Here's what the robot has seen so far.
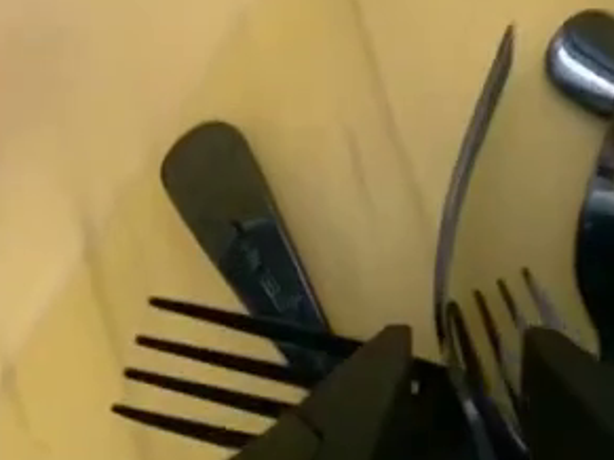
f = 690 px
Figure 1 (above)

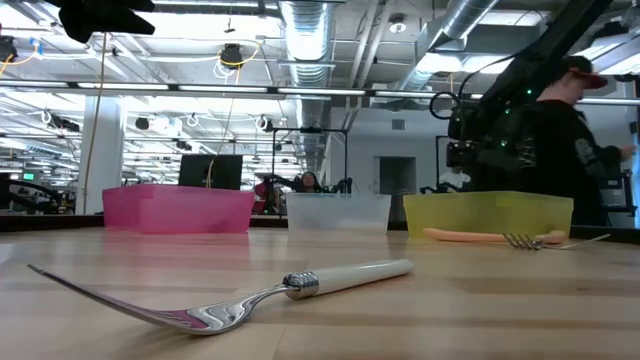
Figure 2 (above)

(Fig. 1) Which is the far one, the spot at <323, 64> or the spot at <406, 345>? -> The spot at <323, 64>, by depth.
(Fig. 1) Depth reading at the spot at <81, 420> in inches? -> Roughly 6 inches from the viewpoint.
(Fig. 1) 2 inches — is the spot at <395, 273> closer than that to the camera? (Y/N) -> N
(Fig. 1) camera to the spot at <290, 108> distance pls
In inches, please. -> Somewhere near 5 inches.
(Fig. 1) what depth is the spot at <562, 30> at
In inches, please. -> I'd estimate 5 inches.
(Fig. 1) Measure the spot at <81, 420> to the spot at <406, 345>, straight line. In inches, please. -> The distance is about 3 inches.
